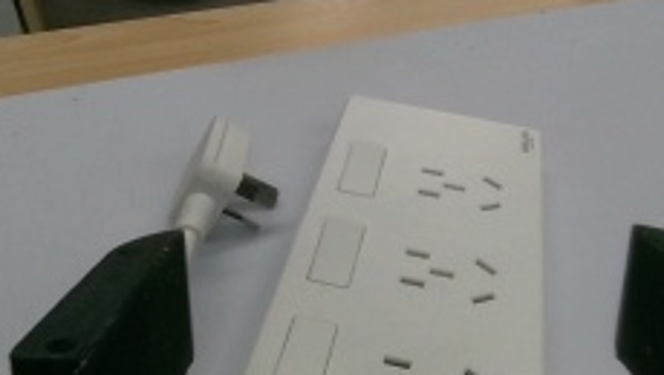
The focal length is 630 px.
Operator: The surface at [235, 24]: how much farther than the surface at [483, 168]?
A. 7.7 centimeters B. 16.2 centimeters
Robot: B
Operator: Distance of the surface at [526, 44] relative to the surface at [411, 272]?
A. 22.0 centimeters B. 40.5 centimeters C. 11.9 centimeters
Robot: A
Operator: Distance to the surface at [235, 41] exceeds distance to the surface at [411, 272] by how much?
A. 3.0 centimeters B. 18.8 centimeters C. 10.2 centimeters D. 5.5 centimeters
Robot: B
